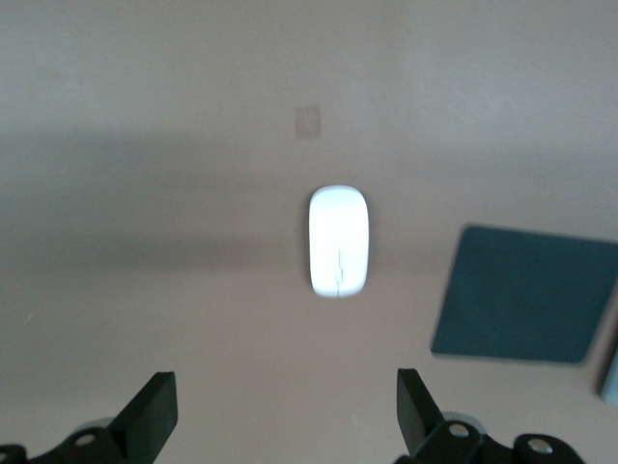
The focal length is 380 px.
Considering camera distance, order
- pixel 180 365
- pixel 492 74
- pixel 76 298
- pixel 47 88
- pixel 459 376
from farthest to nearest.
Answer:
1. pixel 459 376
2. pixel 180 365
3. pixel 76 298
4. pixel 492 74
5. pixel 47 88

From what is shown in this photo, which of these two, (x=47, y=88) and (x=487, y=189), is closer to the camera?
(x=47, y=88)

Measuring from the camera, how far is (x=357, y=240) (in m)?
0.367

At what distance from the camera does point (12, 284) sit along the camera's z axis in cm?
36.9

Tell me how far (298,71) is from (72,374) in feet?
1.297

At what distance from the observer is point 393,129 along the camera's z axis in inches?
14.11

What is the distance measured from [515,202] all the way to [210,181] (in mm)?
312

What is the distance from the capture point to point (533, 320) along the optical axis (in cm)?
43.6

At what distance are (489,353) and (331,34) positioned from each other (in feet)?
1.280

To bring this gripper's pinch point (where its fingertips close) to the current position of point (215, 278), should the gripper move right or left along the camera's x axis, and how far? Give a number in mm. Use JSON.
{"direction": "left", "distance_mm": 89}

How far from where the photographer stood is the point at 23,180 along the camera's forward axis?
0.341 meters

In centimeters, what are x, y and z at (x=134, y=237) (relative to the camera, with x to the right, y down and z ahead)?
(-17.4, 0.1, 36.6)

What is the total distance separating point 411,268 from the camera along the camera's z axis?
0.404m

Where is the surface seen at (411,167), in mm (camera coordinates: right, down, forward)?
(99, -68, 371)

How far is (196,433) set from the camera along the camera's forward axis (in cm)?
44.2

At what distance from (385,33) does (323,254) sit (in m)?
0.210

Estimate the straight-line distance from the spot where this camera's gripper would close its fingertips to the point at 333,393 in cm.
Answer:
30.7

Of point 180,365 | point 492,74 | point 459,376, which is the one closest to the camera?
point 492,74

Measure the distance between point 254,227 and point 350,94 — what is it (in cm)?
15.7

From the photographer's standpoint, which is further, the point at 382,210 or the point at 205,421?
the point at 205,421

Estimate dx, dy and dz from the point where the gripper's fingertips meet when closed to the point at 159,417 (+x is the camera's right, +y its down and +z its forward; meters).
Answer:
(-0.045, 0.003, -0.030)

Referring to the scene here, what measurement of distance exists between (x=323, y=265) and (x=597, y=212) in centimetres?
30.6

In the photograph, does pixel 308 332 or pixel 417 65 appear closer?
pixel 417 65

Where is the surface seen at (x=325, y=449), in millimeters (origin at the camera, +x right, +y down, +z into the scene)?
(17, 266, 466)

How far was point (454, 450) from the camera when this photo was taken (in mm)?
96

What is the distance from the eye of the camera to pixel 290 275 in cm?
39.4

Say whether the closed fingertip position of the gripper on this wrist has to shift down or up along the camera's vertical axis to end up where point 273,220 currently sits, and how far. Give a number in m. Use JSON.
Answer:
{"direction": "up", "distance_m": 0.078}
